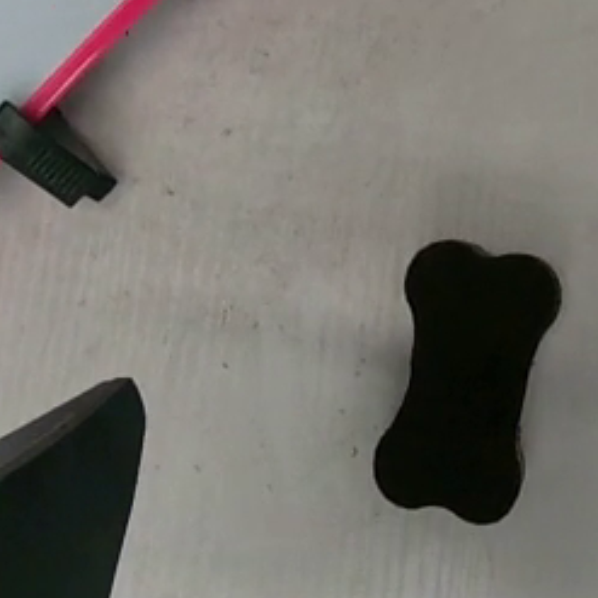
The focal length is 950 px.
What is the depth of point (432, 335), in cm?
24.5
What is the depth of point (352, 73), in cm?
26.8
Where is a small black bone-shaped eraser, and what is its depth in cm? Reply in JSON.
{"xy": [468, 378], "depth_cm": 24.4}
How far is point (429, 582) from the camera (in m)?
0.27
